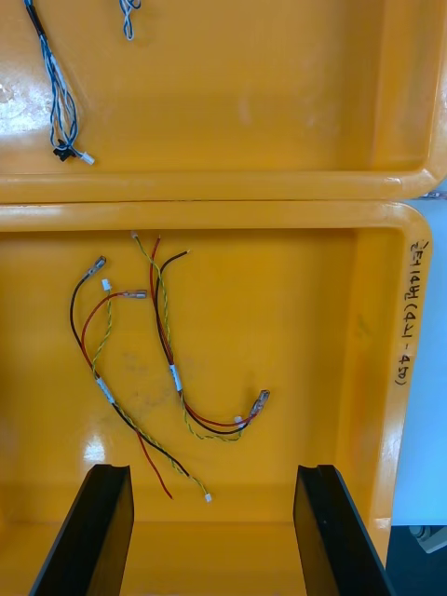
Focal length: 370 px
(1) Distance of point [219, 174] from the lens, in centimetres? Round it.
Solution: 20 cm, roughly.
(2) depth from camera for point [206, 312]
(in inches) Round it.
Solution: Approximately 11 in.
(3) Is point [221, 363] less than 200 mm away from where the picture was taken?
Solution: Nope
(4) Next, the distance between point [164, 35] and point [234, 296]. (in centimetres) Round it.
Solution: My estimate is 18 cm.
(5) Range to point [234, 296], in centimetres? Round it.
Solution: Maybe 28 cm.
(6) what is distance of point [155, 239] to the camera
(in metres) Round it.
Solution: 0.27 m or so.
